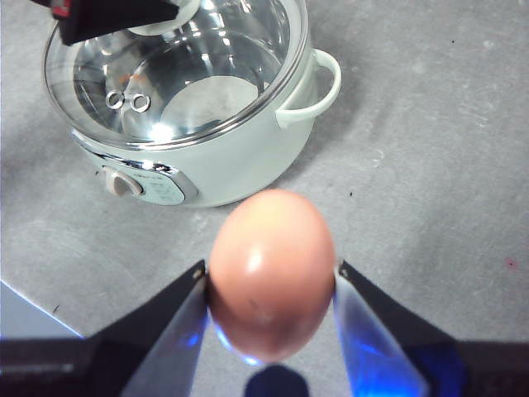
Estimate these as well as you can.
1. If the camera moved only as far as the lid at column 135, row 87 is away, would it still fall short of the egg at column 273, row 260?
no
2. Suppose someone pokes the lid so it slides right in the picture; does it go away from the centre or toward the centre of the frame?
toward the centre
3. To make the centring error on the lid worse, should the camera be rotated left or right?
right
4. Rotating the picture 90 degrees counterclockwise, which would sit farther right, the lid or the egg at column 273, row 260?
the egg
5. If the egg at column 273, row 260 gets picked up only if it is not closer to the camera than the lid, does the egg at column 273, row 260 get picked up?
no
